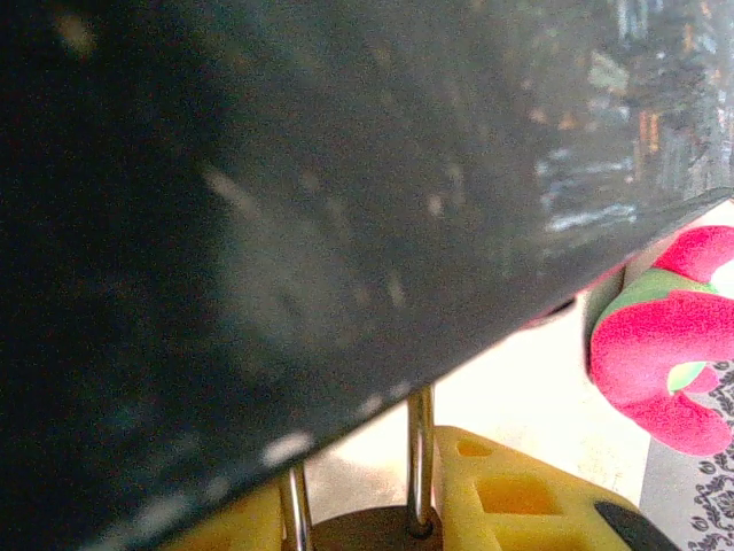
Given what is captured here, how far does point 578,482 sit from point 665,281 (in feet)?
0.86

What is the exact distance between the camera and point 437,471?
7.4 centimetres

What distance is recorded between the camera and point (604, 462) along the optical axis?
358 mm

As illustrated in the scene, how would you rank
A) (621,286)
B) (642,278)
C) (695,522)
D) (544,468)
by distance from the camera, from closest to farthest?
(544,468) → (642,278) → (621,286) → (695,522)

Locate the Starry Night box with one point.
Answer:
(287, 207)

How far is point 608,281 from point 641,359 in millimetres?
78

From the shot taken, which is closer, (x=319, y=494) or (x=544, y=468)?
(x=544, y=468)

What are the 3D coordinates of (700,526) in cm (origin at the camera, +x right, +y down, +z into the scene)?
(36.4, 26.3, 47.7)

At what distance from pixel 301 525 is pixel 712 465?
596mm

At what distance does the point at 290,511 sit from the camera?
0.07 meters

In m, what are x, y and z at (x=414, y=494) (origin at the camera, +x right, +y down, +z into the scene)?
(0.010, 0.041, 0.085)

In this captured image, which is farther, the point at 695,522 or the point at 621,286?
the point at 695,522

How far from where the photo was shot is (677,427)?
268 millimetres

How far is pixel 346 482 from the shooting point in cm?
14.5

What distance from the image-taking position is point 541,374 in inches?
9.92

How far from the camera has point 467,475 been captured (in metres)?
0.07

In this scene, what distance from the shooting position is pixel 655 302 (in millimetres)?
259

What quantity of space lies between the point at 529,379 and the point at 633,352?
0.247ft
